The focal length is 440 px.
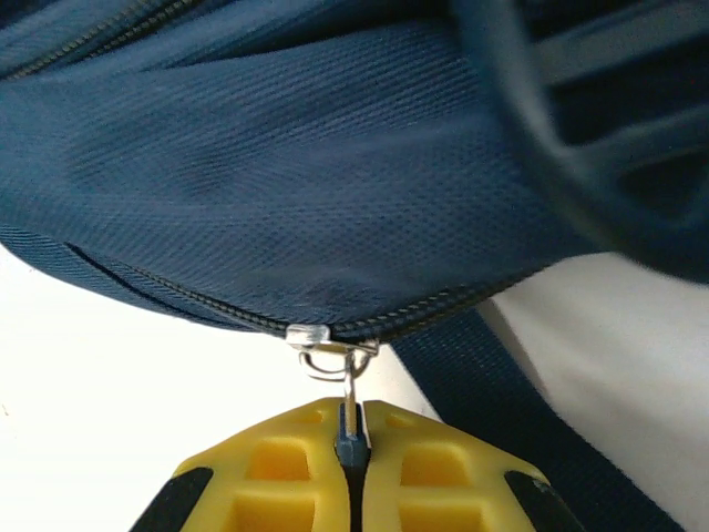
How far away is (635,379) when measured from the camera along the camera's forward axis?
0.101m

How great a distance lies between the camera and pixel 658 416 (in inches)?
3.80

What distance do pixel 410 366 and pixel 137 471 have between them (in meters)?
0.107

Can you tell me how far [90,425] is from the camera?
0.170 meters

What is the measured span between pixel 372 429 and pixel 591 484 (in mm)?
56

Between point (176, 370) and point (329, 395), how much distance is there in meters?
0.065

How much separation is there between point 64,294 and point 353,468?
0.198 m

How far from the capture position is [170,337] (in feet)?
0.554

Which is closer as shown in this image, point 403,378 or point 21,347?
point 403,378

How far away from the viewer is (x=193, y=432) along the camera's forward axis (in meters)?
0.148

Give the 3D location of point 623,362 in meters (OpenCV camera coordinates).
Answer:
(0.065, 0.023, 0.103)

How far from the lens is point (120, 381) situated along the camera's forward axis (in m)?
0.172

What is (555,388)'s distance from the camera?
0.352 ft

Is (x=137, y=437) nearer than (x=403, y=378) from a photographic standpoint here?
No

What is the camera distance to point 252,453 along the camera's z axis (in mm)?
69

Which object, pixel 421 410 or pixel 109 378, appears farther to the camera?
pixel 109 378

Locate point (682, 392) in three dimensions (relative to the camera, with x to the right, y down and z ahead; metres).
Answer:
(0.074, 0.028, 0.096)

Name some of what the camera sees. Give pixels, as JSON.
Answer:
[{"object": "dark strap", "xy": [499, 410]}, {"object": "zip teeth", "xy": [208, 302]}]
